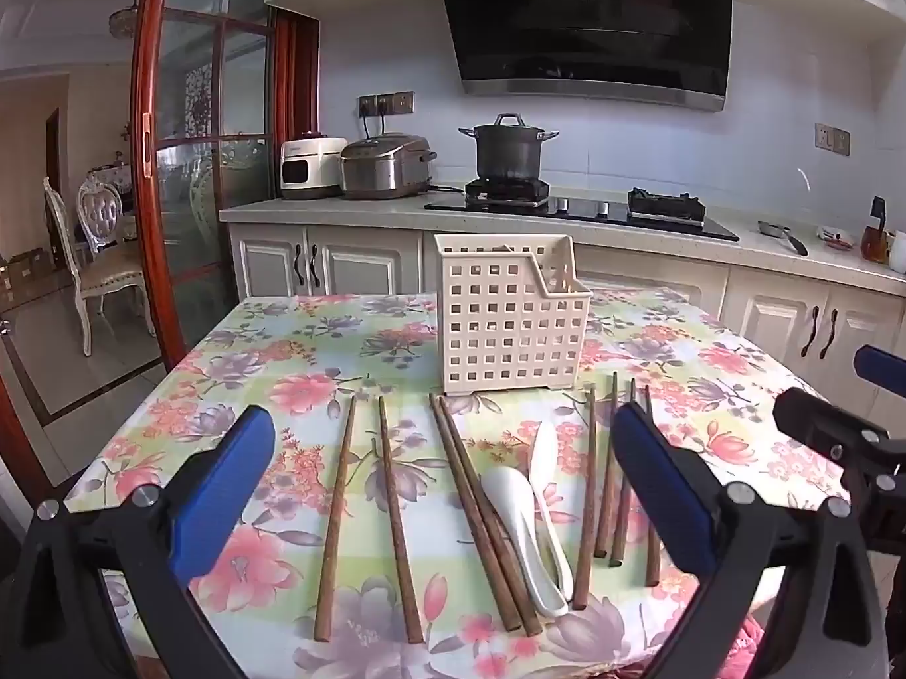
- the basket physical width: 15cm
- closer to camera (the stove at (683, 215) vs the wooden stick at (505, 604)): the wooden stick
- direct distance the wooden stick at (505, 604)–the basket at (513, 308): 26cm
